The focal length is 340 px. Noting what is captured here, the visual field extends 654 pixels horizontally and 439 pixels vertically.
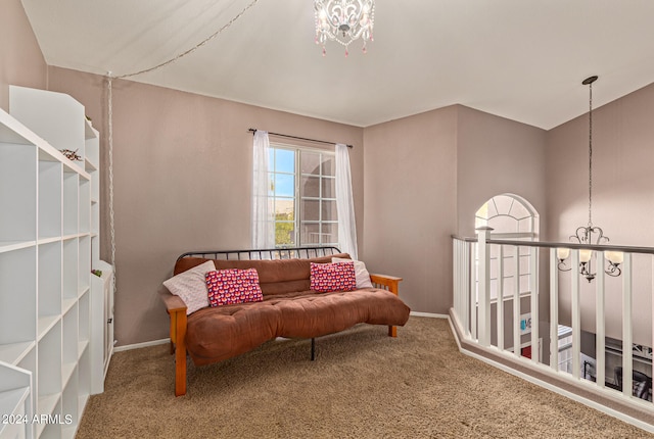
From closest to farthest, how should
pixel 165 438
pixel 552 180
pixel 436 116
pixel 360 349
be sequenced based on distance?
pixel 165 438, pixel 360 349, pixel 436 116, pixel 552 180

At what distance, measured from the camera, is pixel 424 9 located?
7.77 ft

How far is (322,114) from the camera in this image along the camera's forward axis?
13.3 feet

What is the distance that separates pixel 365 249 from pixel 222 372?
249 cm

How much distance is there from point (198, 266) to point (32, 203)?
5.70ft

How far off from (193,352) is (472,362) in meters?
2.05

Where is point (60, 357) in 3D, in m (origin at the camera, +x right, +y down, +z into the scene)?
(-1.13, 0.59, 1.42)

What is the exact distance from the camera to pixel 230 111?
349 centimetres

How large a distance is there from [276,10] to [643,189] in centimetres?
467

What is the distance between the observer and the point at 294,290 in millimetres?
3266

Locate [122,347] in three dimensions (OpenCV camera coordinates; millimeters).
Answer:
(-1785, 1118, 2926)

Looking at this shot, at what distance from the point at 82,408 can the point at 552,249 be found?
294 cm

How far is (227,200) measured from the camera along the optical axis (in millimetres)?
3467

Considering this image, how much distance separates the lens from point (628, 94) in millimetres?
4215

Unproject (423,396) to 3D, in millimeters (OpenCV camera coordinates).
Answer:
(611, 1122, 2125)

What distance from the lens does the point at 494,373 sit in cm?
243

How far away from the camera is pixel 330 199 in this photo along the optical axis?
4.23m

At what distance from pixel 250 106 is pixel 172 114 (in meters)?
0.81

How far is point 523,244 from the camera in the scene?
2.37 meters

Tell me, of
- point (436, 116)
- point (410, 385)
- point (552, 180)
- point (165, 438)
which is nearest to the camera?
point (165, 438)

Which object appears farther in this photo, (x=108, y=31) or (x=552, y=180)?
(x=552, y=180)

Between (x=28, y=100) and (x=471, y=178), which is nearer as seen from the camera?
(x=28, y=100)
